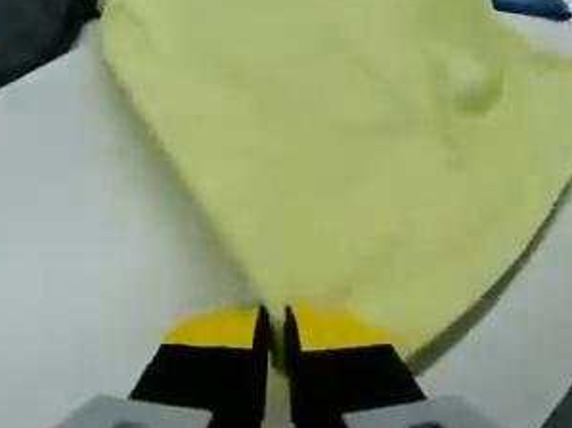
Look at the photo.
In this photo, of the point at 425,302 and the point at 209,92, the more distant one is the point at 209,92.
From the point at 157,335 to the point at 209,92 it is 11cm.
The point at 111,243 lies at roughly 16cm from the camera.
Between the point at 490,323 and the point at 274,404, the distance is 11cm.
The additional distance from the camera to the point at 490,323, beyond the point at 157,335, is 3cm.
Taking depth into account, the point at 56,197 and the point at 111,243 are 3cm apart.
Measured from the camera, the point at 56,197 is 16cm away.
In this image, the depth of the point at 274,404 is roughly 14cm.
